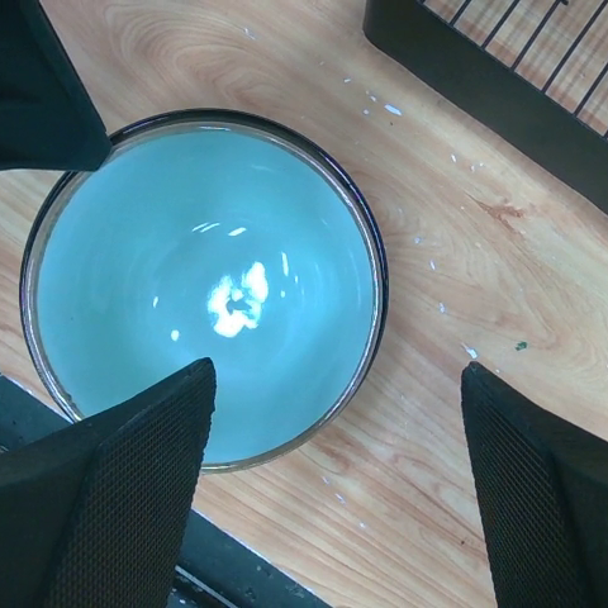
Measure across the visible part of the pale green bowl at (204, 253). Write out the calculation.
Real span ~ 12.4 cm
Edges: (38, 217), (375, 351)
Span in the image = sqrt((375 - 38)**2 + (351 - 217)**2) = 363 px
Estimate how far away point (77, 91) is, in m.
0.15
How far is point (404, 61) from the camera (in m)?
0.25
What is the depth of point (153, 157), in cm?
19.3
